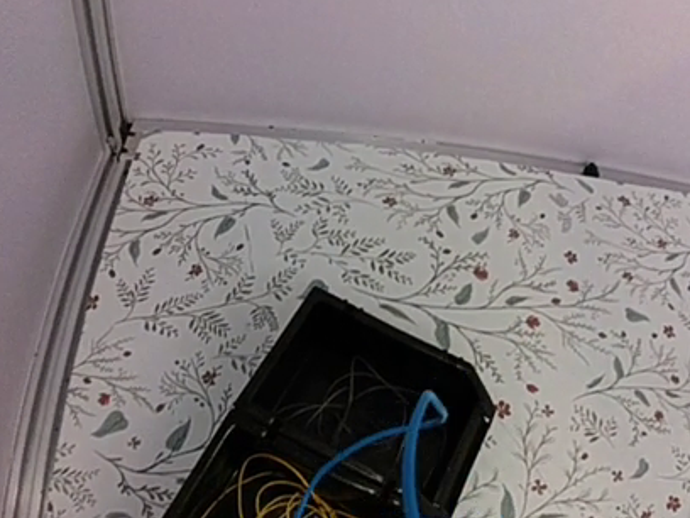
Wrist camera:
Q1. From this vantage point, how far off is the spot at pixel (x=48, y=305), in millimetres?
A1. 546 mm.

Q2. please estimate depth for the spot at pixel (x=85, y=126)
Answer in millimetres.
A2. 611 mm.

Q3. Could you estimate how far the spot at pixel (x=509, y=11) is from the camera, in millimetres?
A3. 556 mm.

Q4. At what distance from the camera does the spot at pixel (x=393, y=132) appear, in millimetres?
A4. 698 mm.

